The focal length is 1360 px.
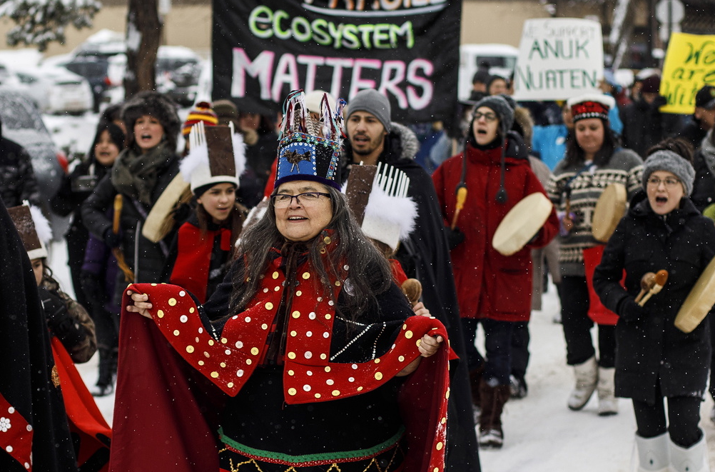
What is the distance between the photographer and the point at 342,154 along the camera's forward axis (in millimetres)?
4355

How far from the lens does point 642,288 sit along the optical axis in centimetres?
629

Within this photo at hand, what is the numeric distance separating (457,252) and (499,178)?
493 millimetres

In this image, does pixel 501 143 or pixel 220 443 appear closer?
pixel 220 443

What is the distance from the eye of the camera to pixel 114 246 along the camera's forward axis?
818 centimetres

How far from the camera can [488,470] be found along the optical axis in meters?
7.31

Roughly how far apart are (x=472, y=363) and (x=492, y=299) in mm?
430

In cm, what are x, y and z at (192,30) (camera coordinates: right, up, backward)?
(-612, 762, -5046)

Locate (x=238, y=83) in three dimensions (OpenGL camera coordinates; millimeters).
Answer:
(-751, 965, -8613)

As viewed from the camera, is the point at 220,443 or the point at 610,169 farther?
the point at 610,169

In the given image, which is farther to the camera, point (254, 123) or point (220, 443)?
point (254, 123)

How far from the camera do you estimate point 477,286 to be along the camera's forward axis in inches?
313

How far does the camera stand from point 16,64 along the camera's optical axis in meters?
38.1

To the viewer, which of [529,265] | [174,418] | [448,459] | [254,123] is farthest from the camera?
[254,123]

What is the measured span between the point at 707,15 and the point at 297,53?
27.2 metres

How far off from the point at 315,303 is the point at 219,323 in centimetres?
32

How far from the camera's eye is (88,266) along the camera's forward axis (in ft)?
27.9

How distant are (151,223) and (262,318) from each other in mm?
3103

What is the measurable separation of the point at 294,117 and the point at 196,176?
1946 millimetres

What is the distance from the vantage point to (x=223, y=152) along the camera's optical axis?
588 cm

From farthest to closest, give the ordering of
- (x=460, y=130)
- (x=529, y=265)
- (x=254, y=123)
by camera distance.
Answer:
(x=460, y=130) → (x=254, y=123) → (x=529, y=265)

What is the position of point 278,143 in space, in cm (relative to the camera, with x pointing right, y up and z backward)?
(-25, 29, -431)

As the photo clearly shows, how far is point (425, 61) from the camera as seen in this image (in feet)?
28.0
